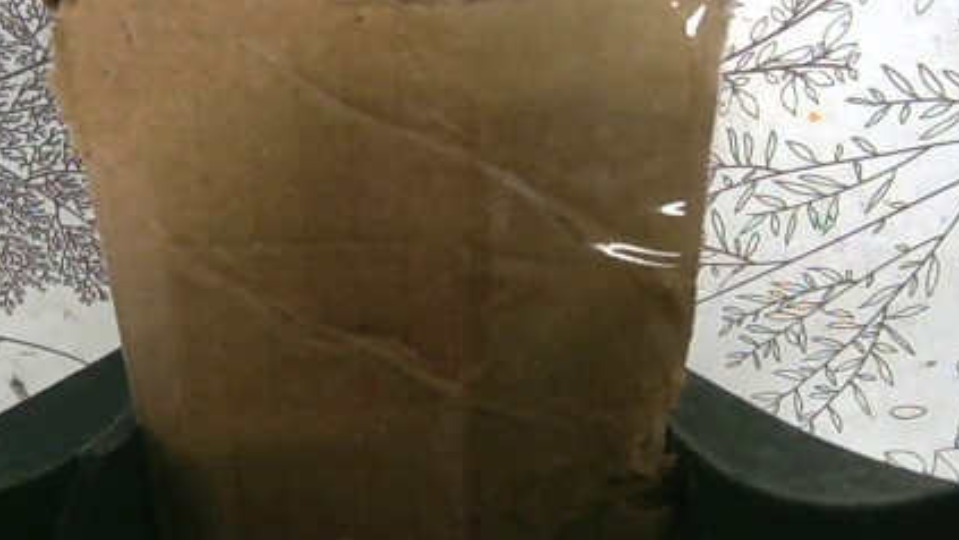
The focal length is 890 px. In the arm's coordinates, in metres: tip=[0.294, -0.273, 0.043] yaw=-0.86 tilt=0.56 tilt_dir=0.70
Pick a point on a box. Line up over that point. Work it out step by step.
Box: pixel (393, 132)
Going straight down, the gripper lands at: (400, 294)
Error right in the picture ≈ 0.000 m
Error up in the picture ≈ 0.046 m
Picture right, in the arm's axes = (cos(yaw), sin(yaw)) = (cos(-0.86), sin(-0.86)) = (0.652, -0.758)
Picture up, in the arm's axes = (-sin(yaw), cos(yaw)) = (0.758, 0.652)
Move = error right × picture right + error up × picture up = 0.000 × (0.652, -0.758) + 0.046 × (0.758, 0.652) = (0.035, 0.030) m
Goal = tip + move = (0.294, -0.273) + (0.035, 0.030) = (0.329, -0.243) m
Length of the move = √(0.035² + 0.030²) = 0.046 m
Lined up already (within 0.02 m)? 0.046 ≥ 0.02, so no
